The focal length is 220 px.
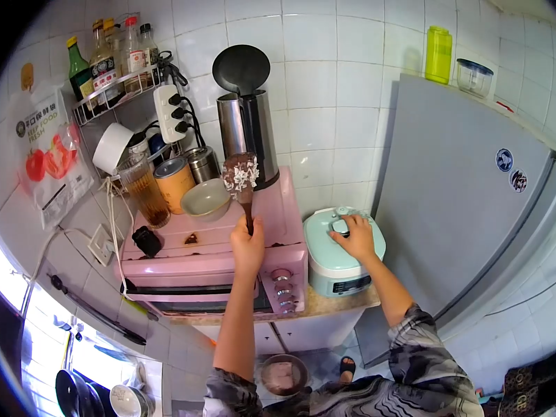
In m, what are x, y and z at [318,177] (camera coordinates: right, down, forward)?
(0.145, -0.111, 0.763)

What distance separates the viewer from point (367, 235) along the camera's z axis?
0.52 meters

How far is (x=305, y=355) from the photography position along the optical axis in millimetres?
1121

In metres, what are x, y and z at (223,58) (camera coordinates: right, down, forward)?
(-0.129, -0.332, 0.380)

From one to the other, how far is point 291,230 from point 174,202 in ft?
1.04

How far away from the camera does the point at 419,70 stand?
47.5 centimetres

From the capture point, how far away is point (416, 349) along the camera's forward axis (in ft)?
0.77

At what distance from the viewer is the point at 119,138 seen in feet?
1.45

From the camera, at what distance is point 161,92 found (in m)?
0.45

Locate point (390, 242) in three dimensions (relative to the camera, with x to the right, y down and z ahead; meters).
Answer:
(0.424, 0.130, 0.725)

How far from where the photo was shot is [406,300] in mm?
354

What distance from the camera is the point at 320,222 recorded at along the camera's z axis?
2.065 ft

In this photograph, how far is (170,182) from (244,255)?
0.28 metres

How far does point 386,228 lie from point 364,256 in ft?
1.10

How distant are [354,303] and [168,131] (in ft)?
2.54

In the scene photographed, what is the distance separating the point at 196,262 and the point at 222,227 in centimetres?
10.6

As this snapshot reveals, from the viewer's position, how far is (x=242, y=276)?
362 mm
